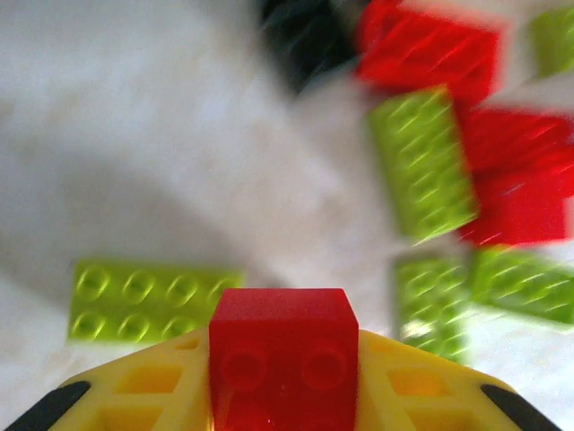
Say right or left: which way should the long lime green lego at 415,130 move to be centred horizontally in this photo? Left
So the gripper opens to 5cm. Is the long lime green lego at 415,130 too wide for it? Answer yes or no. No
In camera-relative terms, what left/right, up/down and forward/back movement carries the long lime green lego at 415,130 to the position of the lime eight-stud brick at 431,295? Right 1.3cm, down 7.6cm, forward 1.4cm
